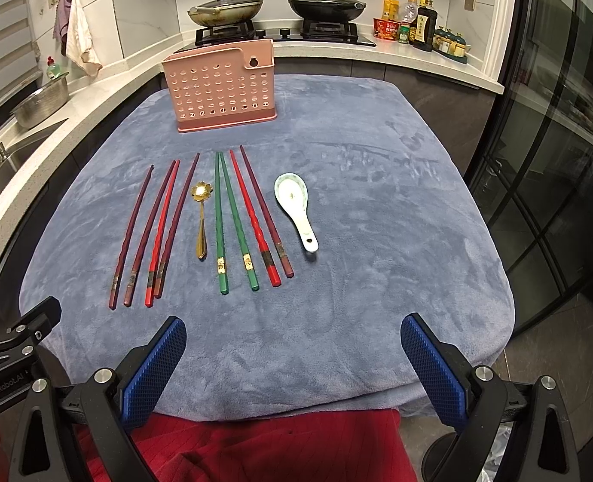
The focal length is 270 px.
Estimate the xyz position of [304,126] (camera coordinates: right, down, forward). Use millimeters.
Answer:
(13, -199, 433)

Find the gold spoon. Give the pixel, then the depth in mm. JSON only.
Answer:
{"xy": [200, 220], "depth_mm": 303}

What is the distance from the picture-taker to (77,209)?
32.6cm

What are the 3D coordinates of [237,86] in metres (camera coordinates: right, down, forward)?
(-0.097, -0.257, 0.382)

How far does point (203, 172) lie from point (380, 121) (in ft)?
1.092

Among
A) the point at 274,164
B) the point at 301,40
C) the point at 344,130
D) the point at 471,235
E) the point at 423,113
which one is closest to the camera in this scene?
the point at 471,235

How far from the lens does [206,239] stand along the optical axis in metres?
0.287

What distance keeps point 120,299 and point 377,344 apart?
0.871 ft

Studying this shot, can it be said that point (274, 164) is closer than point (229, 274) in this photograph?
No

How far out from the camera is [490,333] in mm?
211

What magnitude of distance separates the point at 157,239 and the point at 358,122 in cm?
38.8

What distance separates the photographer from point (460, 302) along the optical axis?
23.3 centimetres

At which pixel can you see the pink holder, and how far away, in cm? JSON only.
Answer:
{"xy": [221, 87], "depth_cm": 37.8}

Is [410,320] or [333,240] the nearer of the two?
[410,320]

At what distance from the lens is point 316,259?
0.269m

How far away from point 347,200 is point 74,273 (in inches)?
14.54

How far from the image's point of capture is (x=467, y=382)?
0.061 meters

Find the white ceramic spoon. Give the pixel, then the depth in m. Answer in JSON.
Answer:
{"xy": [296, 210], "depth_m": 0.299}

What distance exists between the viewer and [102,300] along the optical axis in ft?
0.779

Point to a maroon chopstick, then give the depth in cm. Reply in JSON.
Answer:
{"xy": [266, 216], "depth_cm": 30.3}

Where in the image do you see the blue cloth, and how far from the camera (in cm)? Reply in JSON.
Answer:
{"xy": [379, 222], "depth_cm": 29.8}

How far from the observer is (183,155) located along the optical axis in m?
0.387
